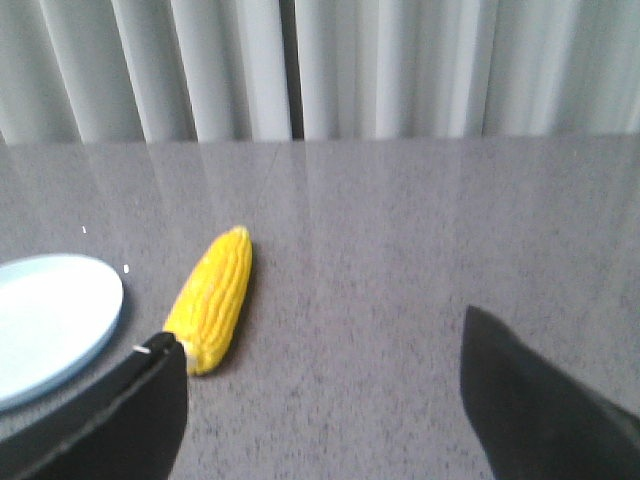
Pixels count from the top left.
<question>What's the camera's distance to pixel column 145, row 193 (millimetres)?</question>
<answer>Pixel column 145, row 193 sits about 645 mm away.</answer>
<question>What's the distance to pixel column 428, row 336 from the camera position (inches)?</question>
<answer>It's about 15.8 in away.</answer>
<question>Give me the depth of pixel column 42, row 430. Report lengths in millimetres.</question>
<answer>It's roughly 75 mm from the lens.</answer>
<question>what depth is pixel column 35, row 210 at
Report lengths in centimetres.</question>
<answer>Roughly 62.1 cm.</answer>
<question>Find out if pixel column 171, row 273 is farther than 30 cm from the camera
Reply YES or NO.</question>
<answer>YES</answer>
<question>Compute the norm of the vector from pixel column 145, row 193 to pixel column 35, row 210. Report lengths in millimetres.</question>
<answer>About 132 mm apart.</answer>
